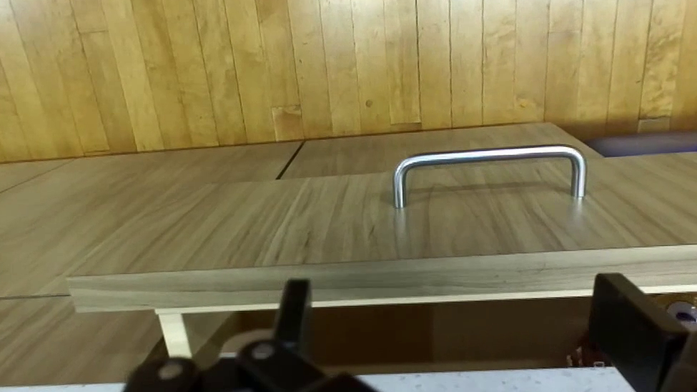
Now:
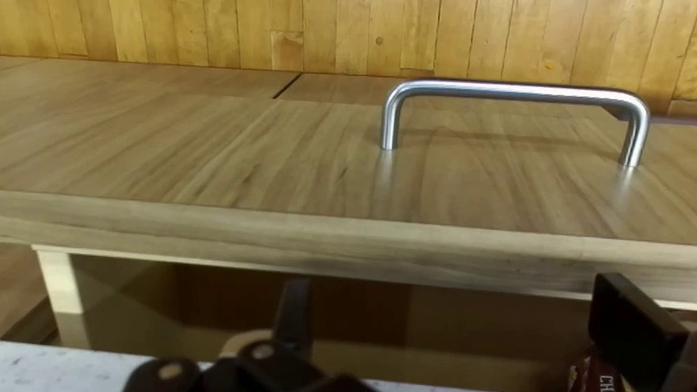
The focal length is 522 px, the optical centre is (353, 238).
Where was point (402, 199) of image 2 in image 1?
[418, 243]
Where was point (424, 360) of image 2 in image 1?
[450, 370]
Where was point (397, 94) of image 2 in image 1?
[402, 168]
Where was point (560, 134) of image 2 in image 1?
[527, 177]
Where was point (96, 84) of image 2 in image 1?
[128, 176]
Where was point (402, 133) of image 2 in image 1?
[408, 193]
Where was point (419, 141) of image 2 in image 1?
[422, 197]
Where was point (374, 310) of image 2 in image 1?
[404, 333]
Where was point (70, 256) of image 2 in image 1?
[182, 315]
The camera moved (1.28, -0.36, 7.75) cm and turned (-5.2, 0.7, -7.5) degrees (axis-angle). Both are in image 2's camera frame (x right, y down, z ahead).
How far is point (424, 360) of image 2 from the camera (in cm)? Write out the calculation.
Match in image 1: (450, 370)
Lens distortion: small
With the camera's turn undone = (450, 370) rotated by (5.2, -0.7, 7.5) degrees = (427, 331)
Disparity in y = 331 - 360 = -29 px
Pixels from centre = 331 - 238 = 93 px
Depth = (focal length * move down - pixels from centre * move ahead) / disparity = (522 * (-0.36) - 93 * 7.75) / (-29) = (-187.92 - 720.75) / (-29) = -908.67 / (-29) = 31.3 cm
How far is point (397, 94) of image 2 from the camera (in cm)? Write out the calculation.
Match in image 1: (402, 168)
Lens distortion: small
With the camera's turn undone = (402, 168) rotated by (5.2, -0.7, 7.5) degrees = (408, 126)
Disparity in y = 126 - 94 = 32 px
Pixels from centre = 126 - 238 = -112 px
Depth = (focal length * move down - pixels from centre * move ahead) / disparity = (522 * (-0.36) - (-112) * 7.75) / 32 = (-187.92 - (-868)) / 32 = 680.08 / 32 = 21.3 cm
